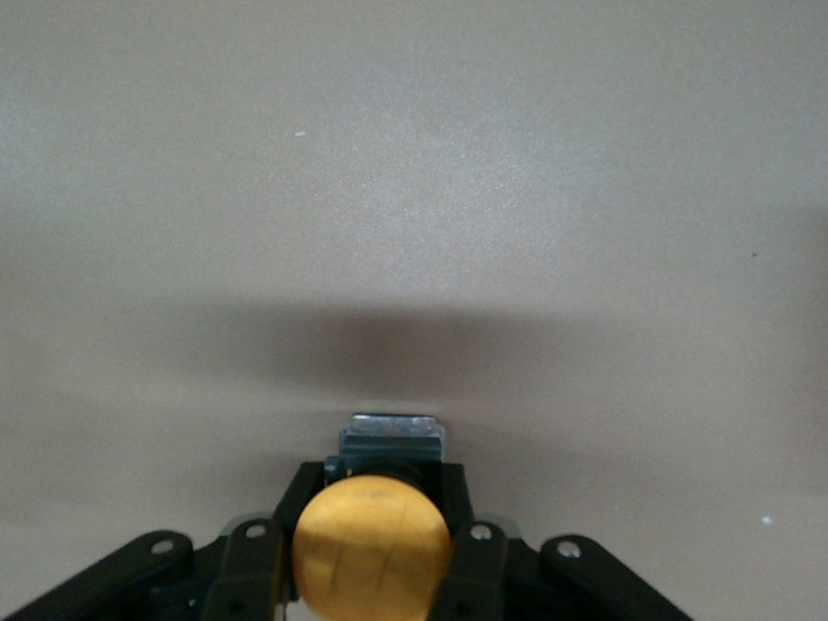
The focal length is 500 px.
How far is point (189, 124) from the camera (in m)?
0.186
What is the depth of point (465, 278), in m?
0.191
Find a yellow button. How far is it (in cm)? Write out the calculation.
Pixel: (371, 542)
Edges: (293, 547), (449, 547)
Apparent span = 449 − 293 = 156 px
True span ≈ 3.7 cm
Depth = focal length × true span / apparent span = 500 × 3.7 / 156 = 11.9 cm
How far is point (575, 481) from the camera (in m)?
0.198
